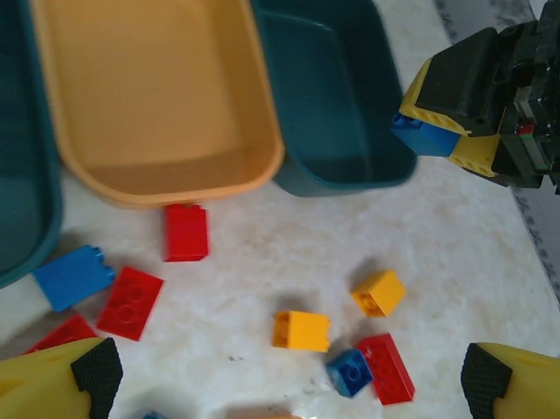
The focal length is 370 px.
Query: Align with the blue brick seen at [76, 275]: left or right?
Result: Left.
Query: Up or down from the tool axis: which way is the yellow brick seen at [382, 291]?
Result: Down.
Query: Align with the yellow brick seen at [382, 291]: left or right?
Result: Right.
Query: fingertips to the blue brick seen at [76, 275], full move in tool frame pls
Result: Left by 145 mm / down by 67 mm / forward by 136 mm.
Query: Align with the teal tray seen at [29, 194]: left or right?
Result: Left.
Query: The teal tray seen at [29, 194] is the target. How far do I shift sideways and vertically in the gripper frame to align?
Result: Left by 194 mm / down by 25 mm.
